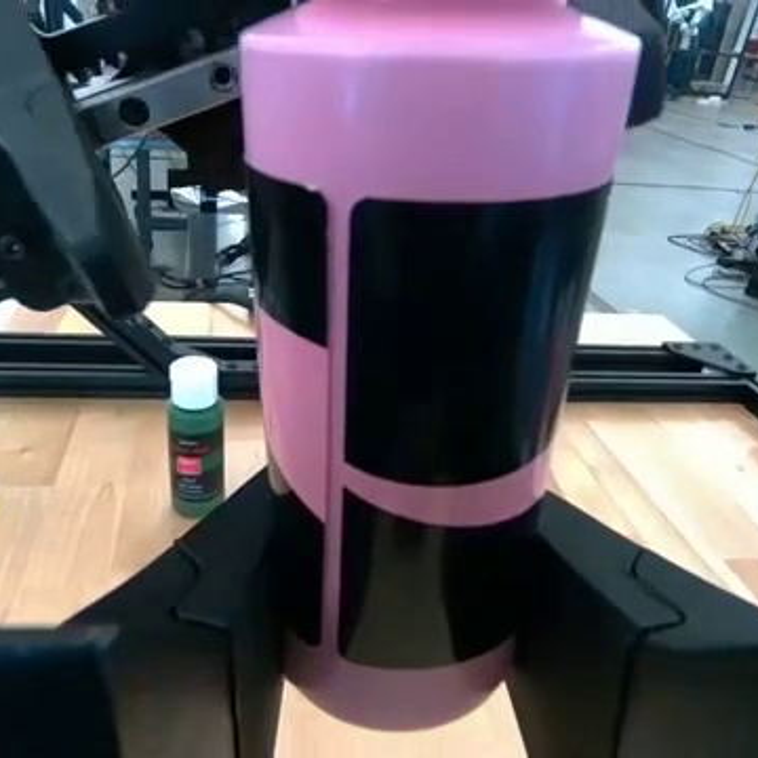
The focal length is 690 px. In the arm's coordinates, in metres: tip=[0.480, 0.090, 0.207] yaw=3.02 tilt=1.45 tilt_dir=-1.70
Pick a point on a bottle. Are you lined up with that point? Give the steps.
Bottle: pixel (426, 337)
Spot straight below the gripper: below the picture
Error right in the picture ≈ -0.003 m
Error up in the picture ≈ -0.032 m (measured in the arm's xy plane; from this camera angle, the point appears above the landing spot)
Picture right, in the arm's axes = (cos(yaw), sin(yaw)) = (cos(3.02), sin(3.02)) = (-0.993, 0.121)
Picture up, in the arm's axes = (-sin(yaw), cos(yaw)) = (-0.121, -0.993)
Move = error right × picture right + error up × picture up = -0.003 × (-0.993, 0.121) + (-0.032) × (-0.121, -0.993) = (0.007, 0.031) m
Target = tip + move = (0.480, 0.090) + (0.007, 0.031) = (0.487, 0.121) m
Distance to move = √(0.007² + 0.031²) = 0.032 m
Lined up (within 0.02 m)? 0.032 ≥ 0.02, so no
